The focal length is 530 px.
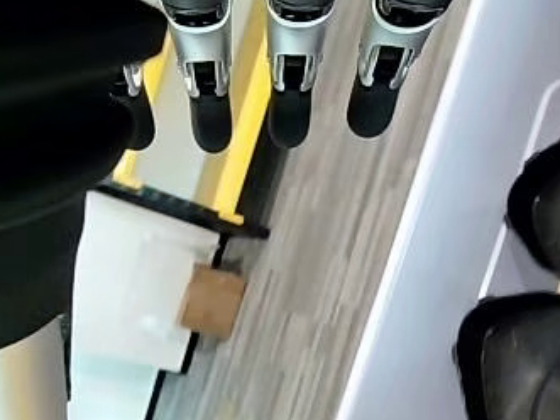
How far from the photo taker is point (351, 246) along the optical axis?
3.882ft

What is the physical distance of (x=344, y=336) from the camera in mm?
1091

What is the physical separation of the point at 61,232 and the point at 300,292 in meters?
1.269

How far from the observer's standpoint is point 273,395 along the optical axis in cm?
125.0

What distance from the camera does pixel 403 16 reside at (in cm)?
12.7

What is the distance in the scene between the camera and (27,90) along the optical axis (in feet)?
0.156

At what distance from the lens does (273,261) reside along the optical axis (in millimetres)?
1496

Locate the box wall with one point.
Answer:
(433, 287)

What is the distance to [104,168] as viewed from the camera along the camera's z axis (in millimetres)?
60

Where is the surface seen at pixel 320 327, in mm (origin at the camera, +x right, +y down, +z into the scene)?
(90, 263, 1179)

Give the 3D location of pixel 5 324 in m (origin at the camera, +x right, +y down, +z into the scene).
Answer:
(-0.032, 0.013, 0.061)

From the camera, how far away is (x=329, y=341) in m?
1.136
